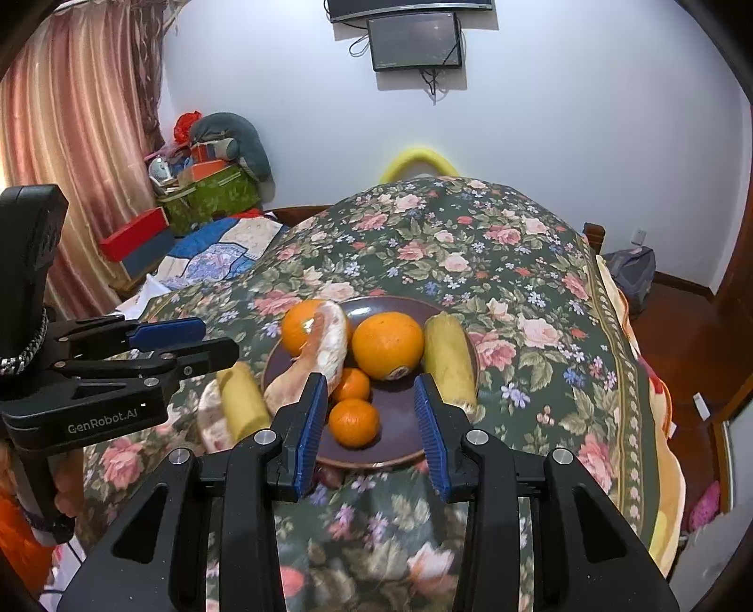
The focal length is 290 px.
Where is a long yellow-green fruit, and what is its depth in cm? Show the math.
Position in the image: (445, 349)
Edge pixels: (424, 369), (471, 361)
Size in pixels = √((471 - 424)² + (369 - 361)²) = 48 px
Actual size ≈ 3.6 cm
Distance = focal length × actual size / size in pixels = 290 × 3.6 / 48 = 21.8 cm
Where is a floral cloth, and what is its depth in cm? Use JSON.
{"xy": [476, 249], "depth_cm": 42.5}
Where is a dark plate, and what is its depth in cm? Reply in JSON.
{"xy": [398, 443], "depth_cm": 19.7}
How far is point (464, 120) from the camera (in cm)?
106.1
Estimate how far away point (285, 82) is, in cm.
113.3
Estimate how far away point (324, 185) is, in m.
1.504
